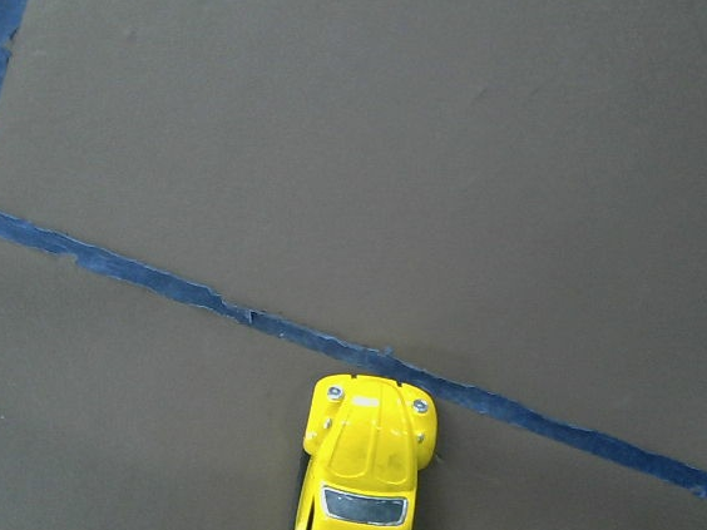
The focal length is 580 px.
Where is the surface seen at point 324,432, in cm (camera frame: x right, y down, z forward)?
(-1.0, 5.9, 20.5)

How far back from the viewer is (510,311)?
226 mm

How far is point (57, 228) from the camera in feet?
0.699

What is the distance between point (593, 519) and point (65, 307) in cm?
22.6

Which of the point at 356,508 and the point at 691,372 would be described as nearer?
the point at 356,508

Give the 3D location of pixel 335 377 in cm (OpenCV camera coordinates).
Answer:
(-0.7, 4.2, 21.7)

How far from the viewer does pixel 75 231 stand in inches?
8.40

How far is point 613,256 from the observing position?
22.5 cm

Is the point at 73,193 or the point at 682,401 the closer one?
the point at 73,193

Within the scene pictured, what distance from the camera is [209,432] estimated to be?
8.92 inches

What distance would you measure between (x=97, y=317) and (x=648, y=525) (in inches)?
9.34

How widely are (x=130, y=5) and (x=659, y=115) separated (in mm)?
196

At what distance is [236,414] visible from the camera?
0.226 meters

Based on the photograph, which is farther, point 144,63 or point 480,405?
point 480,405

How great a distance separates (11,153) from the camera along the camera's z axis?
0.208 meters

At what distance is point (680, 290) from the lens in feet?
0.748

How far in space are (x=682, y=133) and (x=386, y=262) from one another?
0.396 feet

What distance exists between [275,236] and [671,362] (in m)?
0.164

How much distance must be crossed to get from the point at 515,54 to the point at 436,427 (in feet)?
0.455

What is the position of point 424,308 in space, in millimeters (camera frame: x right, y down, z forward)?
(27, 17, 224)

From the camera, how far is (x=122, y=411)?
22.4cm
